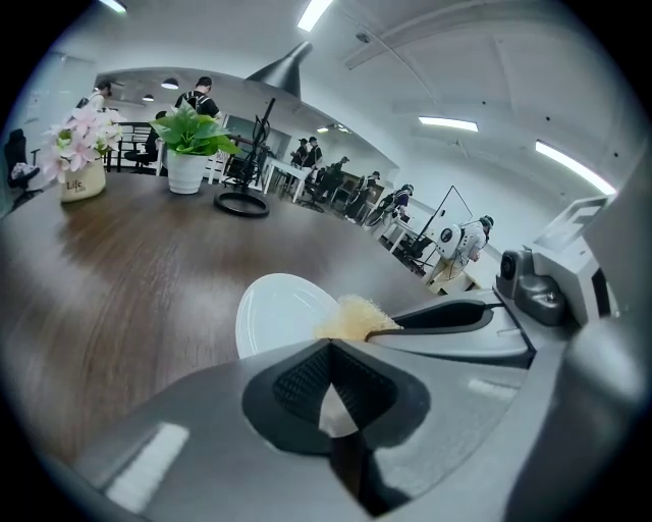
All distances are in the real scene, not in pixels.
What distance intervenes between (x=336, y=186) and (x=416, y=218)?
2134mm

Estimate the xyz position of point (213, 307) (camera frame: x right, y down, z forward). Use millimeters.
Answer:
(-113, 43, 128)

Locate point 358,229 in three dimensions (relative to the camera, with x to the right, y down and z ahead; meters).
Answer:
(0.129, -0.148, 0.657)

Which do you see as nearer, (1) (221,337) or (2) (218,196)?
(1) (221,337)

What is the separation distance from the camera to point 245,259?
0.20 meters

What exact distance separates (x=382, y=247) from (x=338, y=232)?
22.5 centimetres

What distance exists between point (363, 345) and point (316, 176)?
3.98 meters

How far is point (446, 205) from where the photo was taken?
191.3 centimetres

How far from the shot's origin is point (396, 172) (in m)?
3.98

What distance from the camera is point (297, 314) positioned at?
0.517 feet

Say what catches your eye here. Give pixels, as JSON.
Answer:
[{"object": "green plant", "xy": [187, 142]}]

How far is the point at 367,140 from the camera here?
309.3 centimetres

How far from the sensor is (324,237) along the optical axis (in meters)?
0.41

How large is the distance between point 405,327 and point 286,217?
15.28 inches

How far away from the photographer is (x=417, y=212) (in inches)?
139.17

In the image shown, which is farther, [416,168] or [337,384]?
[416,168]

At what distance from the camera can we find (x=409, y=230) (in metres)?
2.99

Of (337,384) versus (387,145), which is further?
(387,145)
